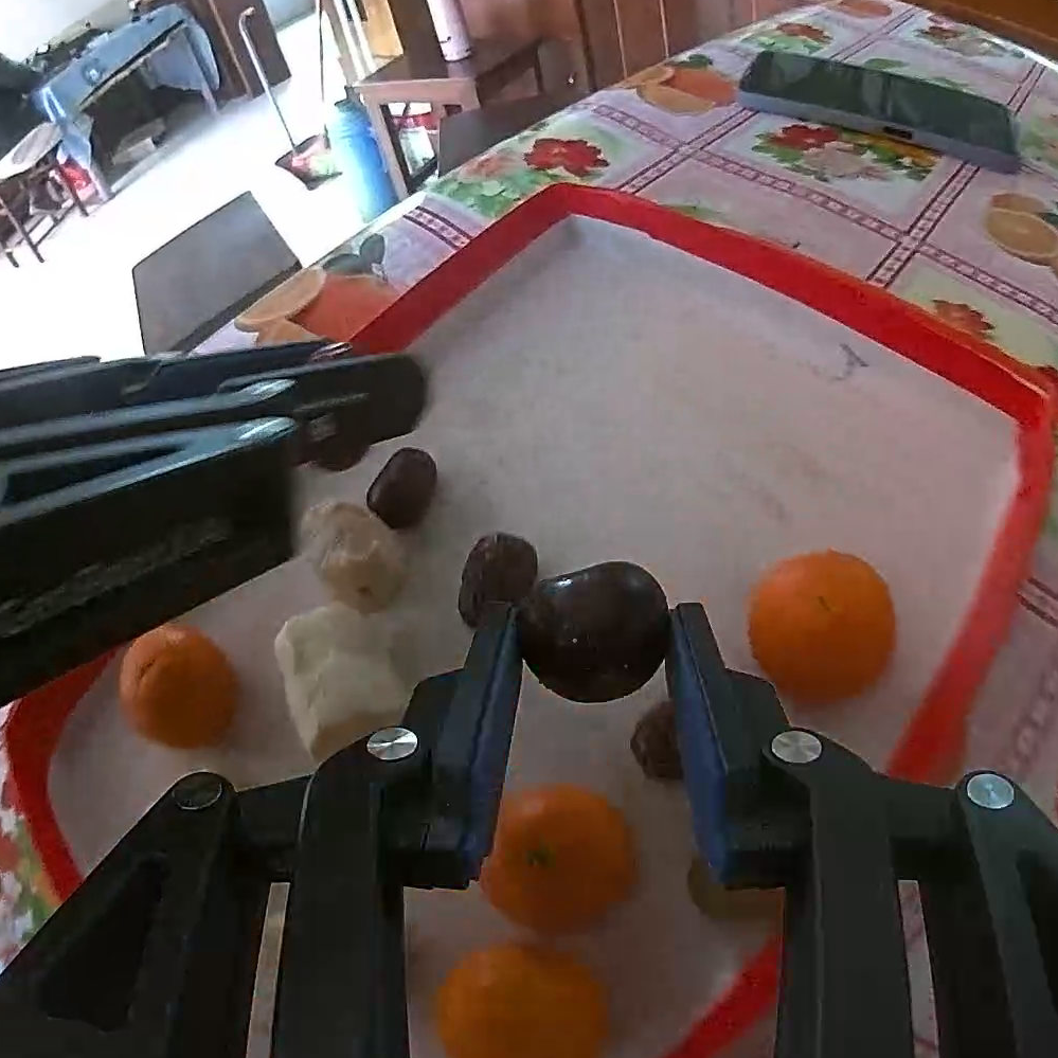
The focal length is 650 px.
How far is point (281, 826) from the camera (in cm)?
6.6
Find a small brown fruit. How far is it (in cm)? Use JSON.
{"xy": [657, 740], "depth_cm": 13.5}
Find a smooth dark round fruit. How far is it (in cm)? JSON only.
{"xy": [593, 631], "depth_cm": 11.1}
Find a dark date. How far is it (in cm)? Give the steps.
Pixel: (498, 573)
Edges: (458, 611), (527, 542)
Size in pixels = sqrt((527 - 458)^2 + (611 - 542)^2) = 98 px
True size ≈ 2.6 cm
Distance from the camera = focal length * true size / size in pixels = 650 * 2.6 / 98 = 17.2 cm
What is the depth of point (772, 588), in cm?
14.2
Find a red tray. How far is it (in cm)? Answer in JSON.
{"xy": [813, 274], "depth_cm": 19.6}
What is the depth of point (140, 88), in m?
2.713
